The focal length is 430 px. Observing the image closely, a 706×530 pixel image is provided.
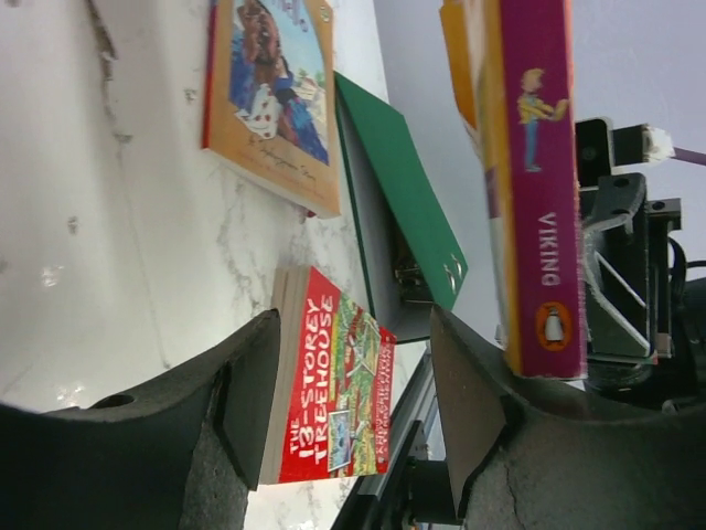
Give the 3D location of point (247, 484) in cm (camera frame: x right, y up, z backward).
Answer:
(-2.7, -5.3, -10.5)

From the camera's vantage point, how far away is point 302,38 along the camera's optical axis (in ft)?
1.105

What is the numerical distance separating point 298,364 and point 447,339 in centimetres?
15.7

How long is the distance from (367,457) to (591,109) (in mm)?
583

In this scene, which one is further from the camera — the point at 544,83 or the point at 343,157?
the point at 343,157

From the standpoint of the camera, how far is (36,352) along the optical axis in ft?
0.464

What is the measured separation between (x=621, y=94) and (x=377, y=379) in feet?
1.807

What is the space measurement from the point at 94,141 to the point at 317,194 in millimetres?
163

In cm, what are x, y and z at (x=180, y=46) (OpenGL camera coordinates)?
(-9.4, 11.5, -22.4)

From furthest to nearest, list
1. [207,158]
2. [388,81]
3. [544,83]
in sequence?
1. [388,81]
2. [207,158]
3. [544,83]

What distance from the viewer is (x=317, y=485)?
308mm

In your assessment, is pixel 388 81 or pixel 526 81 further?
pixel 388 81

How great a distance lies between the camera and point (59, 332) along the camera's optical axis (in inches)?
5.86

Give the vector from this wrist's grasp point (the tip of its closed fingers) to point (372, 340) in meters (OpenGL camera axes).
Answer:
(0.013, -0.047, -0.234)

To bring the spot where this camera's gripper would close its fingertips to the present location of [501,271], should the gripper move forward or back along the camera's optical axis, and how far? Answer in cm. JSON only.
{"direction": "back", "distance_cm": 6.5}

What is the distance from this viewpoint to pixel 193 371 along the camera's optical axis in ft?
0.299

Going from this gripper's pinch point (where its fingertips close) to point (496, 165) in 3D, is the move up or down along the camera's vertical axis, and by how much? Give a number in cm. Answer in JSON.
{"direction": "up", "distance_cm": 3.8}

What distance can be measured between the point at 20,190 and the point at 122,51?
8.4 cm

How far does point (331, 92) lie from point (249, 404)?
1.035ft

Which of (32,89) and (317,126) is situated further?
(317,126)

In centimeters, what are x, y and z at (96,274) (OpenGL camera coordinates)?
(-10.1, -0.3, -16.5)

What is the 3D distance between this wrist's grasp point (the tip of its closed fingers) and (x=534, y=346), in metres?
0.076

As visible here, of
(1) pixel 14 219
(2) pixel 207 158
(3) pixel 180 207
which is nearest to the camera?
(1) pixel 14 219

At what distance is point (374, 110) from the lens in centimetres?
52.4

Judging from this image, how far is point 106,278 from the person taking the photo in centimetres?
16.9

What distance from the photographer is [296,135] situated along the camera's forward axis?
307 millimetres

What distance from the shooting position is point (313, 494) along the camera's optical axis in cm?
30.1
